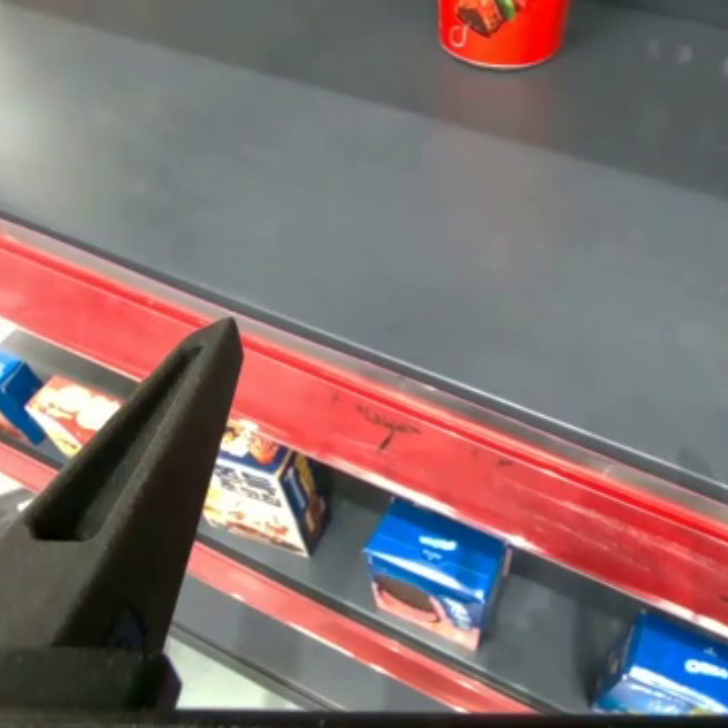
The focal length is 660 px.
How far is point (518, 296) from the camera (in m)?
0.281
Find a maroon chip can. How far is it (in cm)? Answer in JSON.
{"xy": [502, 33], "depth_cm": 35.5}
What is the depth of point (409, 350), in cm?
26.1
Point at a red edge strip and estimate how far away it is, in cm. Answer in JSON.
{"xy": [601, 526], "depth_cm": 25.9}
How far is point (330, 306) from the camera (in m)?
0.272
